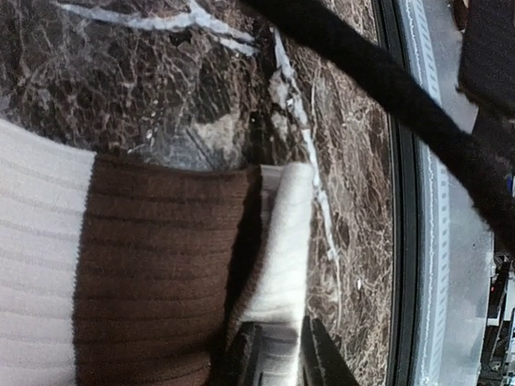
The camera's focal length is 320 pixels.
side shift to align with the ribbed cream fabric seen at column 35, row 179	left by 5.6cm
measured depth of the ribbed cream fabric seen at column 35, row 179	5.8cm
wrist cam up-down from the gripper's centerline to the ribbed cream fabric seen at column 35, row 179	up by 6.0cm
